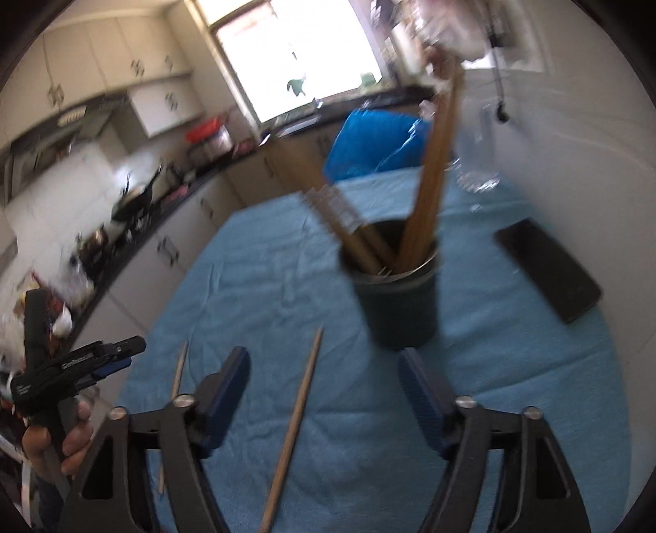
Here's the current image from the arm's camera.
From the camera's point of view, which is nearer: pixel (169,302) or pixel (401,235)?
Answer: Pixel (401,235) is nearer the lens.
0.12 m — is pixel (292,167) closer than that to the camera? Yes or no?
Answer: No.
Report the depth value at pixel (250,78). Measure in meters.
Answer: Somewhere near 1.521 m.
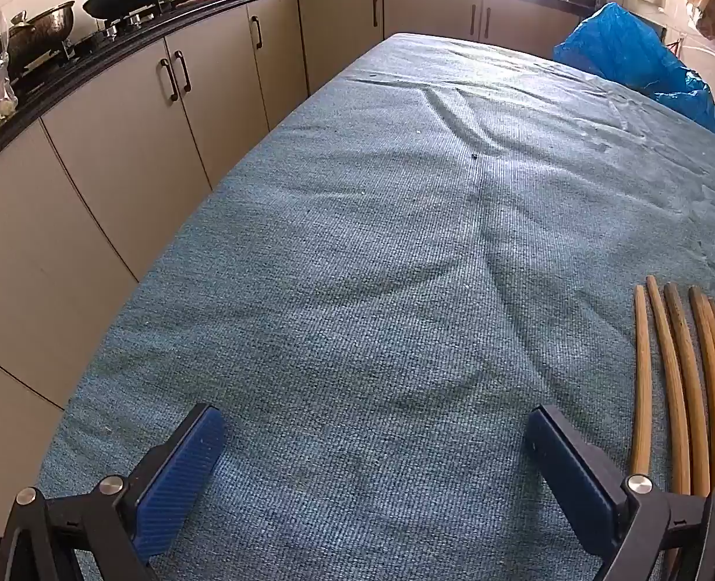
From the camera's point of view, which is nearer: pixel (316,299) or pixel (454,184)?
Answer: Pixel (316,299) is nearer the lens.
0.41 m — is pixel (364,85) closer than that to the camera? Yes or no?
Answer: Yes.
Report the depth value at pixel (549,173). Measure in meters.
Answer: Somewhere near 0.192 m.
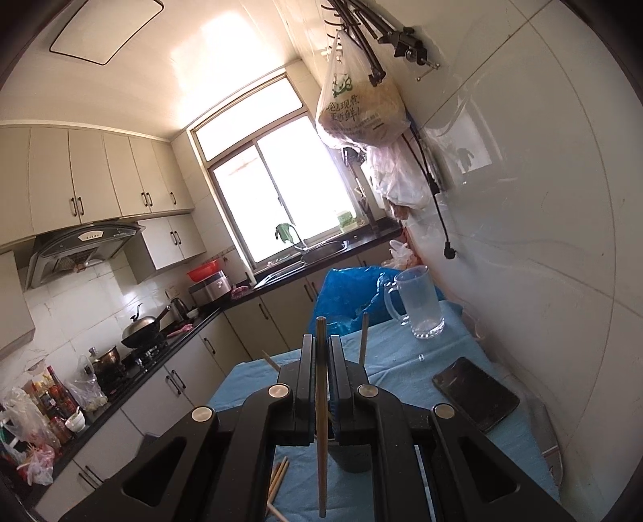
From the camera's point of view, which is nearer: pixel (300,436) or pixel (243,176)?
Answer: Pixel (300,436) is nearer the lens.
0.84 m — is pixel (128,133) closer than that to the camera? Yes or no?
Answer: No.
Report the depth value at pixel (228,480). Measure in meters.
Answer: Somewhere near 0.037 m.
